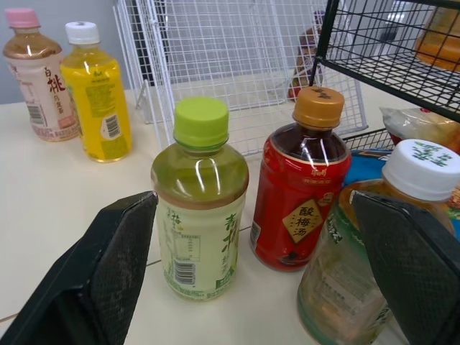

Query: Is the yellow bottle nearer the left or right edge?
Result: Left
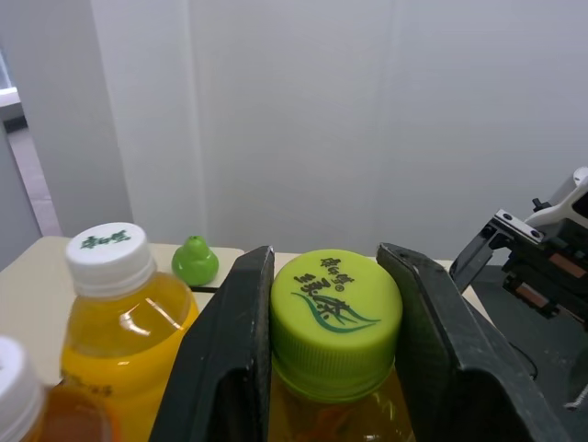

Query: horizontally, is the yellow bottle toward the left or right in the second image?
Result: Left
